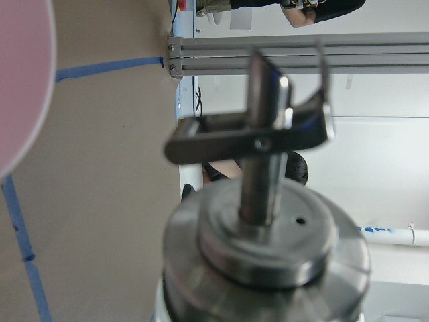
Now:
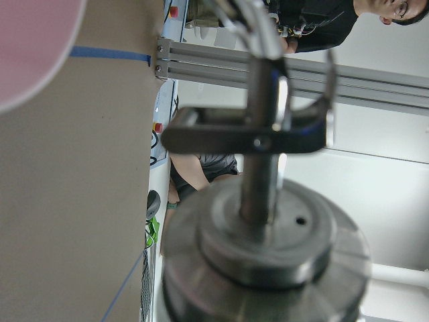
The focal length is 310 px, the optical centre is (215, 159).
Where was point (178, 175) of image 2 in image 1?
[210, 166]
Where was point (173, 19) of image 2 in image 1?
[182, 12]
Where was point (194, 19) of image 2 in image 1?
[205, 6]
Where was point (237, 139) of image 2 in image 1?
moved
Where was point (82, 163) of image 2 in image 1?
[111, 174]
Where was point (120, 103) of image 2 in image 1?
[139, 110]
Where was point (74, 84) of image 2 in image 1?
[91, 101]
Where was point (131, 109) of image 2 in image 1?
[151, 112]
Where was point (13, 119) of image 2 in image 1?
[37, 147]
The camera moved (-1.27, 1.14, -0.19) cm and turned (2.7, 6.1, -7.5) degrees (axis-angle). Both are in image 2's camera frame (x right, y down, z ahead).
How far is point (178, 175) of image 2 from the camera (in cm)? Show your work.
Same point in image 1: (210, 166)
Lens distortion: small
With the camera's turn undone = (210, 166) rotated by (-2.7, -6.1, 7.5) degrees = (175, 178)
Disparity in x = 175 − 178 = -3 px, too small to triangulate
Estimated depth ≈ 141.8 cm
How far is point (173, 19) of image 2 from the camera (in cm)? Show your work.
Same point in image 1: (182, 12)
Lens distortion: small
With the camera's turn undone = (182, 12) rotated by (-2.7, -6.1, 7.5) degrees = (168, 22)
Disparity in x = 168 − 173 = -5 px, too small to triangulate
Estimated depth ≈ 89.2 cm
